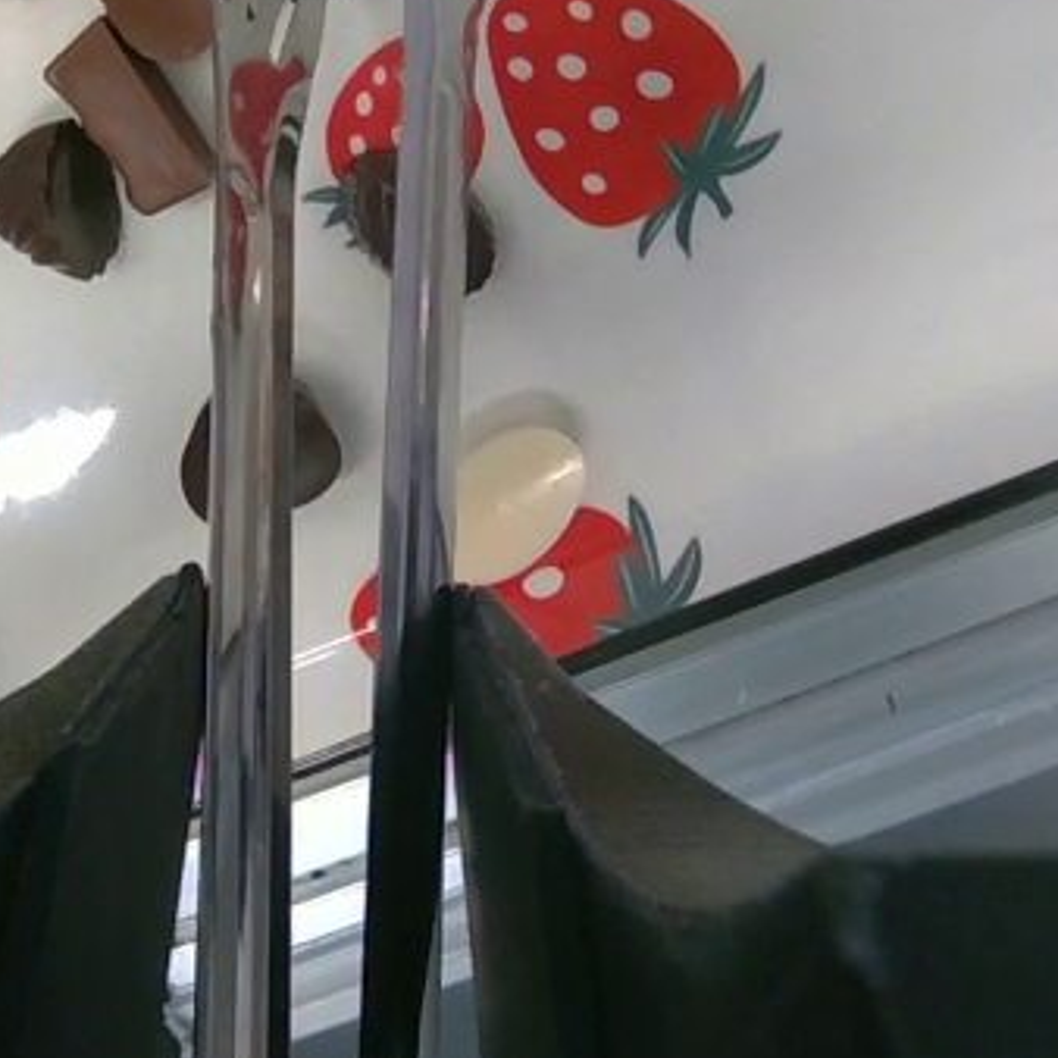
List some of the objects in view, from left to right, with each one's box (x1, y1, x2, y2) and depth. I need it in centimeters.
- brown chocolate candy: [47, 19, 216, 216], 22.6 cm
- brown chocolate candy: [182, 385, 344, 523], 25.7 cm
- brown chocolate candy: [341, 150, 498, 294], 24.8 cm
- white chocolate candy: [454, 426, 585, 585], 26.5 cm

